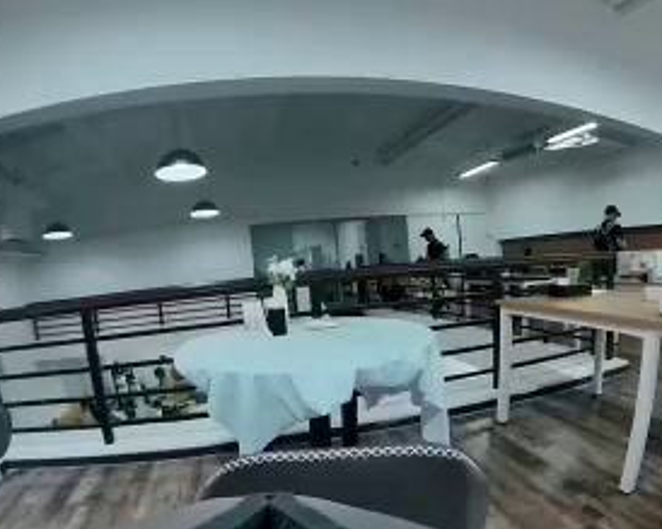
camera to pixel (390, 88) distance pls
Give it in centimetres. 233.2
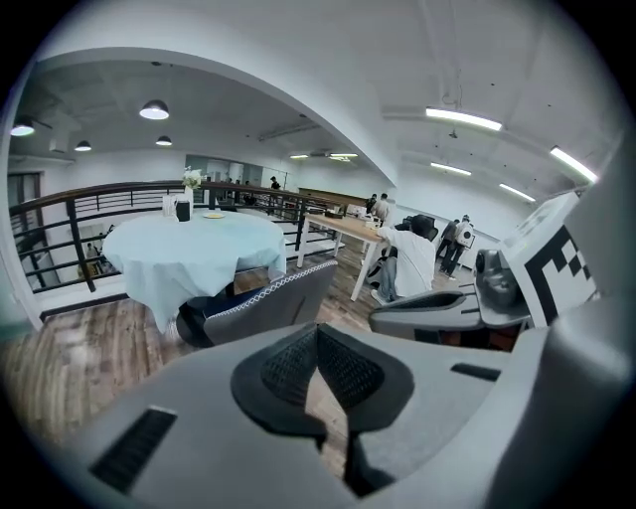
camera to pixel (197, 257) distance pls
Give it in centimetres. 40.3
